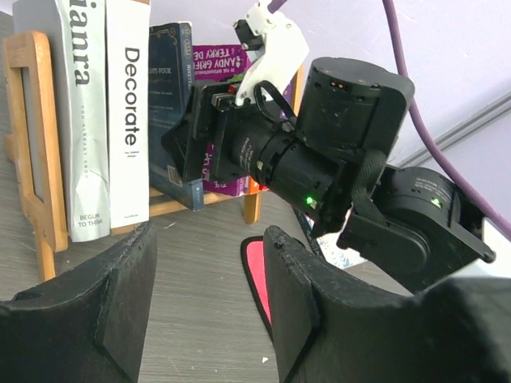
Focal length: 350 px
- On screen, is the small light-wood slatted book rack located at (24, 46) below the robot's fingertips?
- no
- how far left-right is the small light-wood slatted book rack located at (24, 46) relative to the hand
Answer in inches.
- 6.4 inches left
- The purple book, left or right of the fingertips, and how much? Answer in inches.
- 0.4 inches right
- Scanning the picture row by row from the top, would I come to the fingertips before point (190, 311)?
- yes
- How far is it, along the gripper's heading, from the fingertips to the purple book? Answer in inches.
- roughly 13.0 inches
